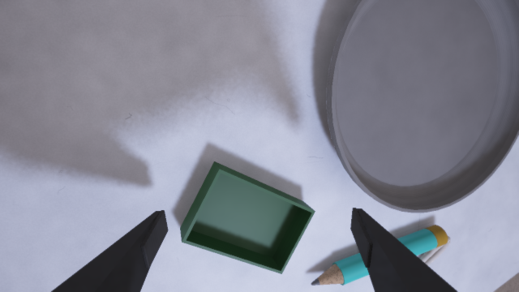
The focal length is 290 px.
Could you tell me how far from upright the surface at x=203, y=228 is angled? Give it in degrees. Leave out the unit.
89
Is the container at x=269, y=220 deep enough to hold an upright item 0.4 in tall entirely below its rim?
yep
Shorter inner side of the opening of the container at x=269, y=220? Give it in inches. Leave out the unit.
1.9
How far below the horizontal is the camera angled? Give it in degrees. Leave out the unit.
69
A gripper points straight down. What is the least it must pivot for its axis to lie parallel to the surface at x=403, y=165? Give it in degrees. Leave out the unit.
90
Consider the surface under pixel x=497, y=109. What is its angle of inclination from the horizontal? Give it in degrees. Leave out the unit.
33
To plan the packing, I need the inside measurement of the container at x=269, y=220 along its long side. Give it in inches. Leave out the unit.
3.0
